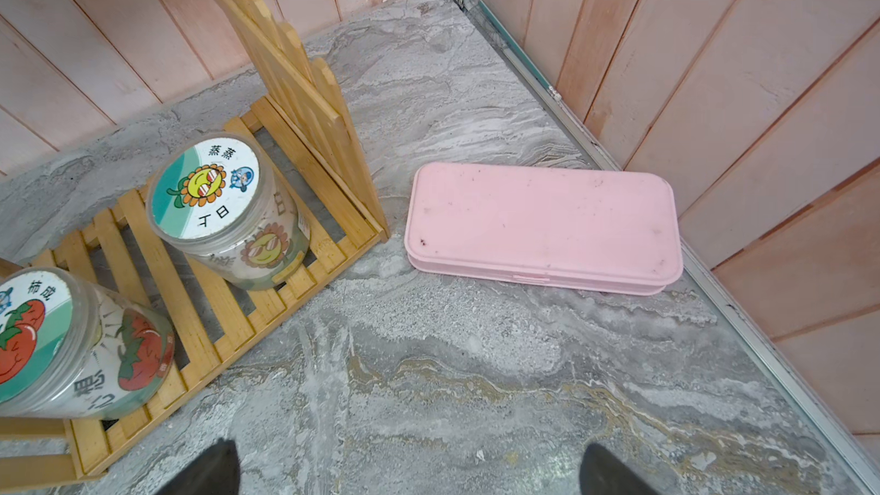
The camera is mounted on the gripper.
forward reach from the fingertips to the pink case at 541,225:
20 cm
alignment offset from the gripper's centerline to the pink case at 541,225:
10 cm right, 2 cm down
